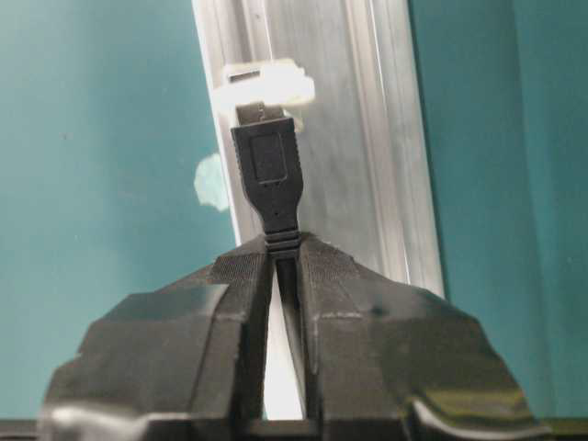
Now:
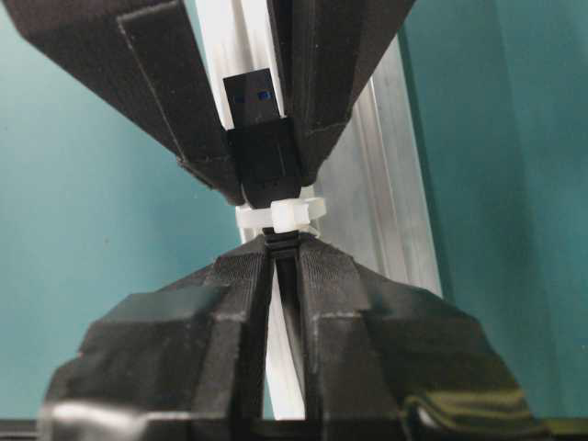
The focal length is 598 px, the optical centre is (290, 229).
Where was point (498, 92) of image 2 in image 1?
out of view
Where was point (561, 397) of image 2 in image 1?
[543, 312]
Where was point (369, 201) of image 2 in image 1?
[354, 100]
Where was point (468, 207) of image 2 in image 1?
[458, 110]
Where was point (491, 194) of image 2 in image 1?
[483, 97]
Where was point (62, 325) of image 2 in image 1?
[14, 233]
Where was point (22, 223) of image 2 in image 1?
out of view
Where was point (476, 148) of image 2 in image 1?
[470, 45]
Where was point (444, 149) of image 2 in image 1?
[435, 45]
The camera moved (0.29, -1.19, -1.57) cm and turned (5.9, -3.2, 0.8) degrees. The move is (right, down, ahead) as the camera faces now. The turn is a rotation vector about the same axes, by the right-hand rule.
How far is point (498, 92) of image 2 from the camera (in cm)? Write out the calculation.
In image 1: out of view, so can't triangulate
Depth ≈ 21.1 cm
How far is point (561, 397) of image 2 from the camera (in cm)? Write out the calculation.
In image 1: (543, 312)
Lens distortion: small
Corrected for the turn = (543, 312) rotated by (-5.9, 3.2, -0.8) degrees = (591, 375)
Parallax in x = 591 - 561 = 30 px
Pixels from centre = 591 - 290 = 301 px
Depth = (focal length * move right - pixels from centre * move ahead) / parallax = (598 * 0.29 - 301 * (-1.57)) / 30 = (173.42 - (-472.57)) / 30 = 645.99 / 30 = 21.5 cm
